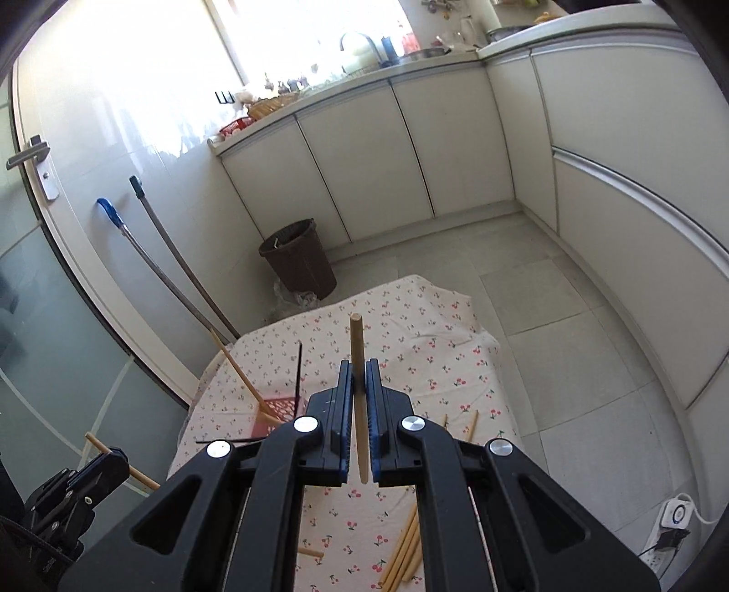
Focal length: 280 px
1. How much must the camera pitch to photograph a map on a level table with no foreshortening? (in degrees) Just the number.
55
